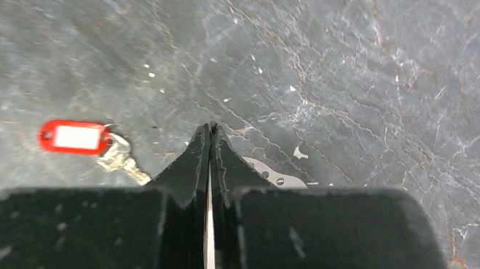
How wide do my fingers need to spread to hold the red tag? 0.9 inches.
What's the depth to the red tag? 8.3 inches.
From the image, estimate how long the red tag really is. 2.0 inches.
